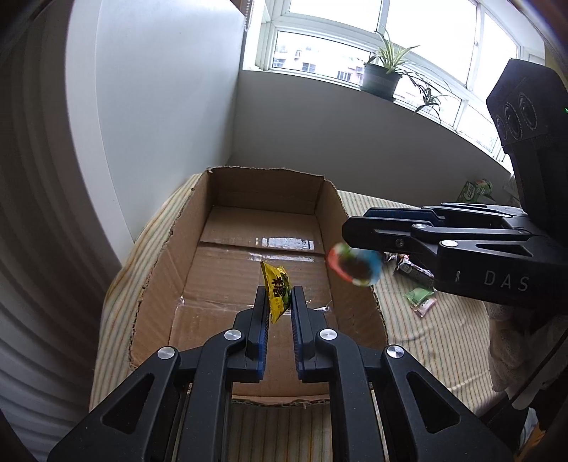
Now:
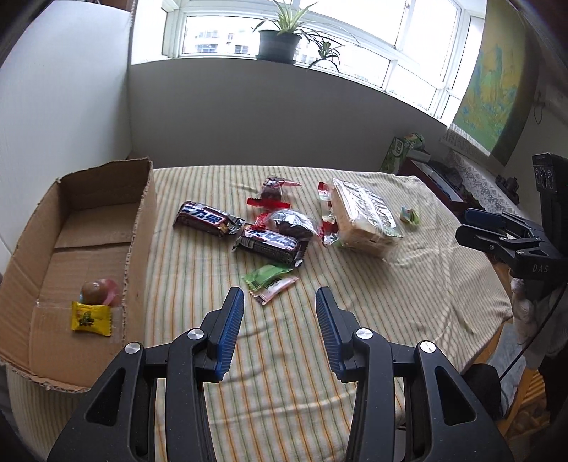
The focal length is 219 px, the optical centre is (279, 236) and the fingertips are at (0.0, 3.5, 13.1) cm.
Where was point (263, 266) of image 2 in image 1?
[415, 288]
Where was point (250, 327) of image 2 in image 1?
[415, 333]
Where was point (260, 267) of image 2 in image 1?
[413, 289]
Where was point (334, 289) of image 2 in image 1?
[455, 310]
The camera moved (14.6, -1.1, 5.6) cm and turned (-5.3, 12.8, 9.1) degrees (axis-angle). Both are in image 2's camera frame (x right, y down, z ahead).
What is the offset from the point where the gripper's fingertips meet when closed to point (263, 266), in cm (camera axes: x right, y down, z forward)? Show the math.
In image 1: (415, 288)
Lens distortion: too large to triangulate
Depth ≈ 23.2 cm
Right of the camera = (x - centre x) · depth / focal length = (263 - 279) · 23.2 / 219 = -1.7 cm
Down from the camera = (y - centre y) · depth / focal length = (266 - 236) · 23.2 / 219 = 3.2 cm
Offset = (right, down, depth) - fingertips = (-1.7, 3.2, 23.2) - (0.0, 3.5, 13.1) = (-1.7, -0.3, 10.1) cm
Between the fingers? no
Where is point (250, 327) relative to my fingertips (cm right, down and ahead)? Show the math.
In image 1: (415, 333)
Lens distortion: too large to triangulate
Depth ≈ 18.0 cm
Right of the camera ≈ -2.6 cm
Down from the camera ≈ 8.0 cm
Offset = (right, down, depth) - fingertips = (-2.6, 8.0, 18.0) - (0.0, 3.5, 13.1) = (-2.6, 4.5, 4.9) cm
Between the fingers? no
